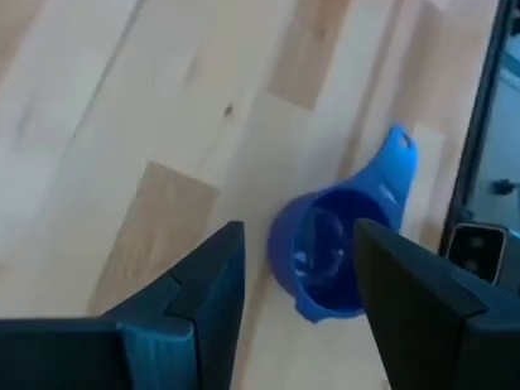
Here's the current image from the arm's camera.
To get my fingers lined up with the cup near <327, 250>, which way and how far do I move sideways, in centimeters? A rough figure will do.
Maybe 3 centimeters to the right.
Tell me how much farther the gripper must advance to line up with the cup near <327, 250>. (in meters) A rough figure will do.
0.14 meters more.
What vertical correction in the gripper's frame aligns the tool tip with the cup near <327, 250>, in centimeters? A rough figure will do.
Move the gripper 9 centimeters down.
